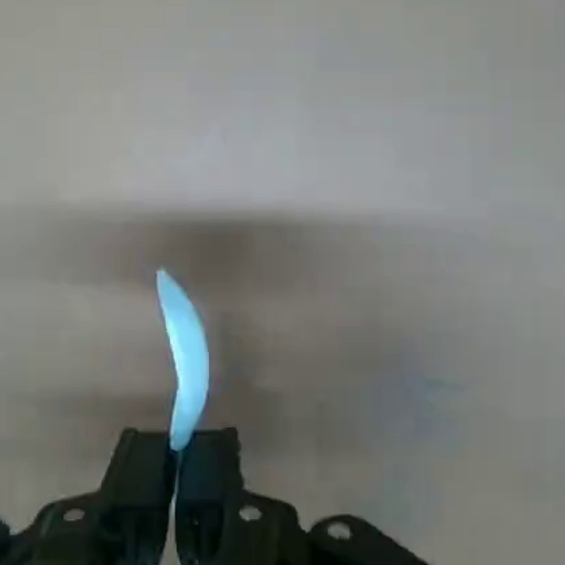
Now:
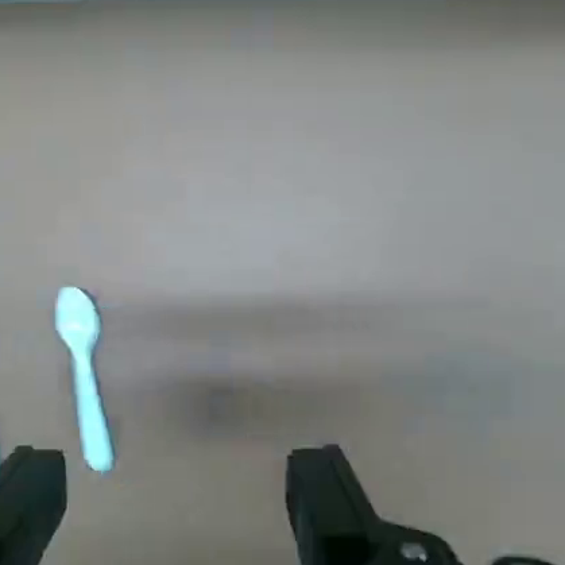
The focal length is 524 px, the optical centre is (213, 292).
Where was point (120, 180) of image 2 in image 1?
[289, 22]
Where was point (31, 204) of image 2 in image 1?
[90, 54]
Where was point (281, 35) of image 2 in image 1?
out of view
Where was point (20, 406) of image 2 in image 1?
[33, 455]
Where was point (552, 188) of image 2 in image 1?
out of view
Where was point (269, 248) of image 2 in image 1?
out of view
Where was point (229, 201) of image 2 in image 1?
[517, 99]
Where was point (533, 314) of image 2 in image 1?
out of view
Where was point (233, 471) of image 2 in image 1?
out of view
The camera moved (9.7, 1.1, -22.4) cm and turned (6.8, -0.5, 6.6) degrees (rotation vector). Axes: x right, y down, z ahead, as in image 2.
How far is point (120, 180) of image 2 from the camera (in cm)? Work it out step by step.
Match in image 1: (289, 22)
Lens distortion: small
Corrected for the turn = (289, 22) rotated by (-6.8, 0.5, -6.6) degrees = (263, 89)
Parallax in x = 263 - 120 = 143 px
Pixels from centre = 263 - 213 = 50 px
Depth = (focal length × move right - pixels from centre × move ahead) / parallax = (524 × 9.7 - 50 × (-22.4)) / 143 = (5082.8 - (-1120)) / 143 = 6202.8 / 143 = 43.4 cm
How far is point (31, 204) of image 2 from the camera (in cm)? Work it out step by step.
Match in image 1: (90, 54)
Lens distortion: small
Corrected for the turn = (90, 54) rotated by (-6.8, 0.5, -6.6) degrees = (78, 140)
Parallax in y = 140 - 204 = -64 px
Pixels from centre = 140 - 292 = -152 px
Depth = (focal length × move down - pixels from centre × move ahead) / parallax = (524 × 1.1 - (-152) × (-22.4)) / (-64) = (576.4 - 3404.8) / (-64) = -2828.4 / (-64) = 44.2 cm
